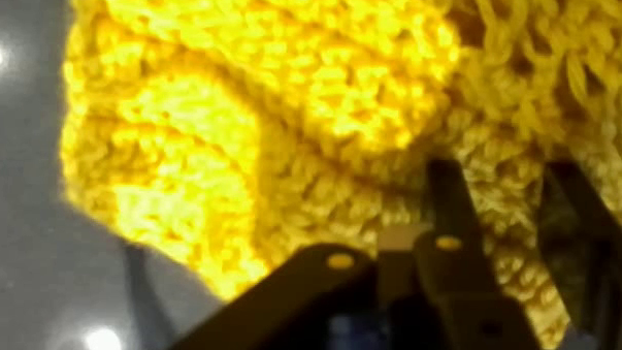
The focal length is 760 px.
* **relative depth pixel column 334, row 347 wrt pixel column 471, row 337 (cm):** 2.2
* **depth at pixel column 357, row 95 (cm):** 15.9
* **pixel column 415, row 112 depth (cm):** 15.7
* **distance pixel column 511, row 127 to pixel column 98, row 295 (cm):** 14.6
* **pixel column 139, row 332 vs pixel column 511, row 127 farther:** pixel column 139, row 332
